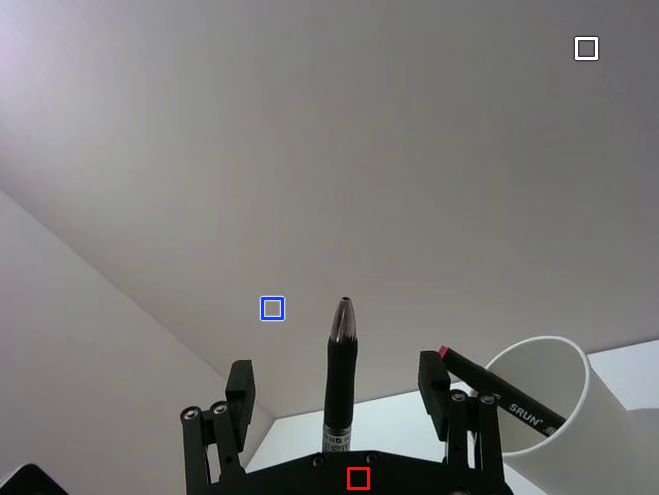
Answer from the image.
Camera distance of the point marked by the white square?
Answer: It's about 0.240 metres away.
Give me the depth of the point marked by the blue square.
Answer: About 0.609 metres.
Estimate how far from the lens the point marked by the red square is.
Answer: Approximately 0.104 metres.
